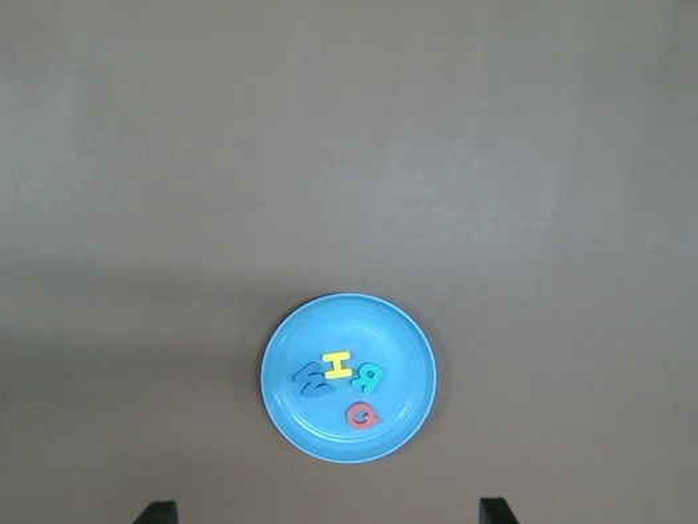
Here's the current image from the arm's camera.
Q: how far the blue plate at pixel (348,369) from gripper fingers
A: approximately 423 millimeters
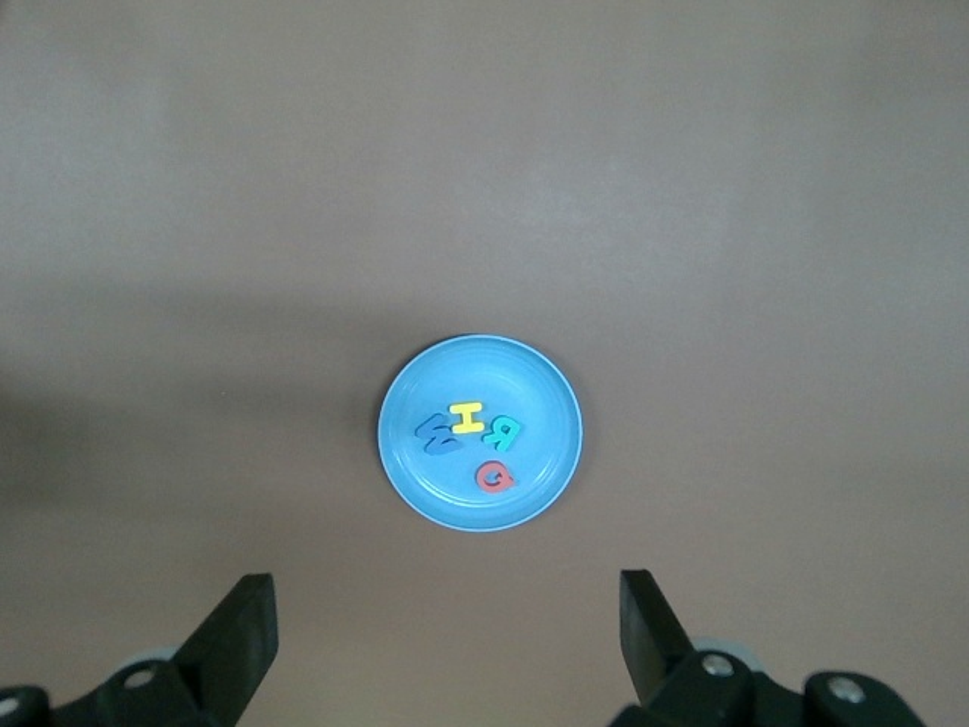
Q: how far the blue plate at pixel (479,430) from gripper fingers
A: approximately 412 millimeters
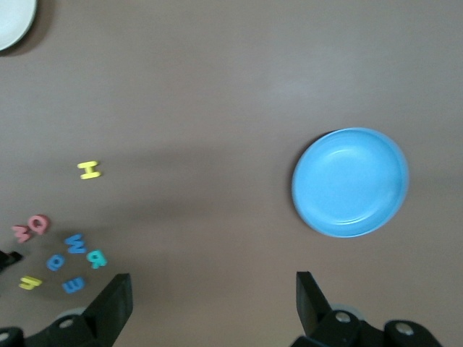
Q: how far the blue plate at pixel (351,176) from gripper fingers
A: approximately 407 millimeters
